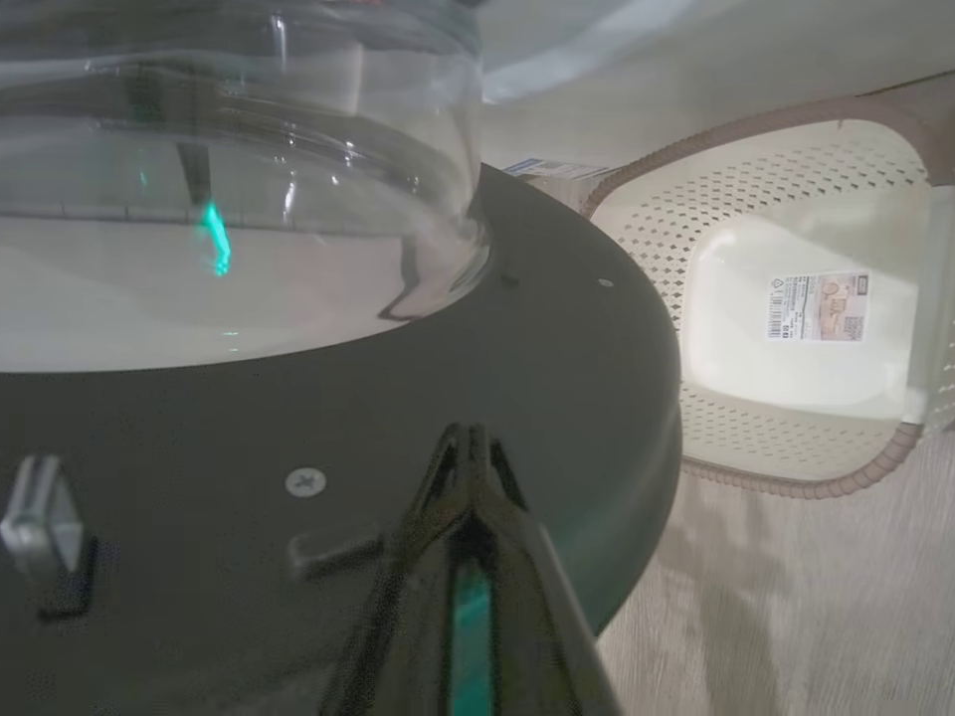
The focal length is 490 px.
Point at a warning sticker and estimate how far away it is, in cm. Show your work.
Position in the image: (817, 304)
Edge pixels: (817, 274), (817, 340)
Apparent size = 340 - 274 = 66 px
Physical size ≈ 5.9 cm
Depth = focal length × physical size / apparent size = 490 × 5.9 / 66 = 43.8 cm
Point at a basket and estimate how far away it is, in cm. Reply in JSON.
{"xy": [800, 222], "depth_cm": 43.9}
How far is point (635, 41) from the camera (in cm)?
30.3
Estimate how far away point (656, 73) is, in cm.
34.1
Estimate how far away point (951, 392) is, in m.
0.27
